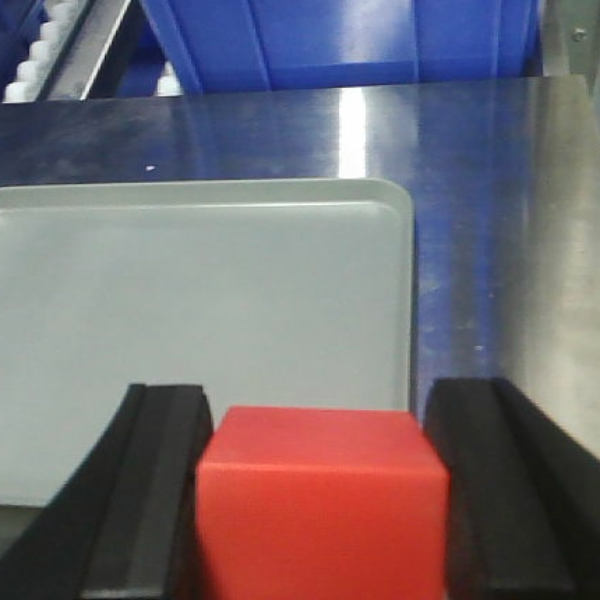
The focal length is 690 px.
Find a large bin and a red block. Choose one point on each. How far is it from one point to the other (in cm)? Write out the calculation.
Large bin: pixel (256, 10), depth ≈ 56.9 cm
Red block: pixel (321, 503), depth ≈ 9.1 cm
Gap in the image plane ≈ 22.8 cm
Depth gap = 56.9 - 9.1 = 47.8 cm
Total distance = √(gap in the image plane² + depth gap²) = √(22.8² + 47.8²) = 53.0 cm
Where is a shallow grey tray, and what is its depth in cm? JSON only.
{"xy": [263, 292], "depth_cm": 44.5}
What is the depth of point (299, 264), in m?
0.457
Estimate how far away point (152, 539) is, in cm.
7.8
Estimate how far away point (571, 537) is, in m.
0.078
